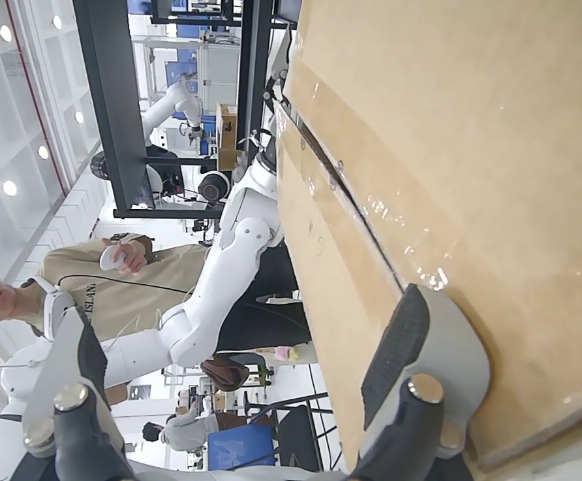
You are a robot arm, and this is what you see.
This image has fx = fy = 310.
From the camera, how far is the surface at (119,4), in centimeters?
roughly 72.7 cm
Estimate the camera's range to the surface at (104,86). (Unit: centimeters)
roughly 61.8 cm
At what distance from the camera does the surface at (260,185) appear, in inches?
roughly 18.0 in
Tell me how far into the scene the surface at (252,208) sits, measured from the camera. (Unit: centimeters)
roughly 47.8 cm
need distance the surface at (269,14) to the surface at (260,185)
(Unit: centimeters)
roughly 37.5 cm
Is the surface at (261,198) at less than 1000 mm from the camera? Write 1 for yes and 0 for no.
1
